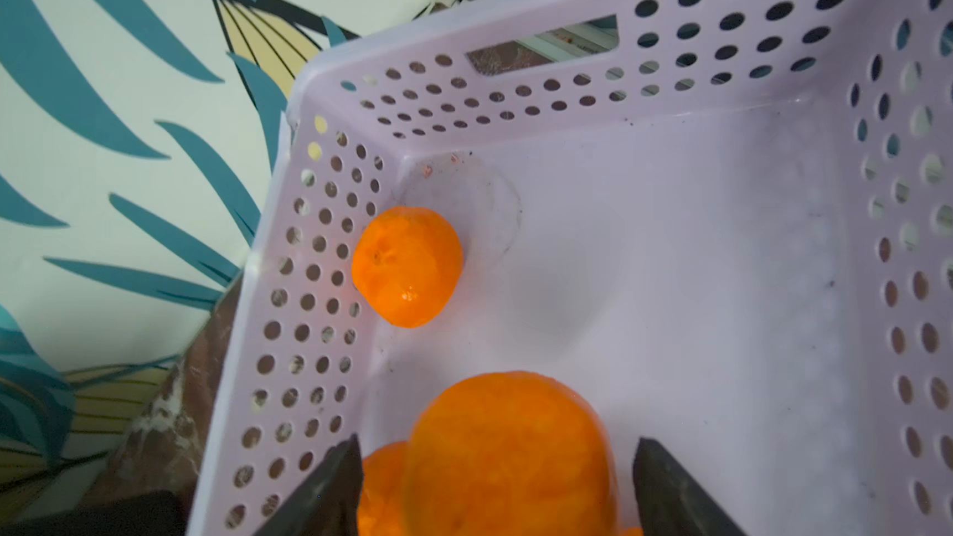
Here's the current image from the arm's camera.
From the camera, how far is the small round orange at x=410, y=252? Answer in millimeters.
Close to 189 millimeters.
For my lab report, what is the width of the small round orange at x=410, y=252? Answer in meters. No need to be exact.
My estimate is 0.06 meters.
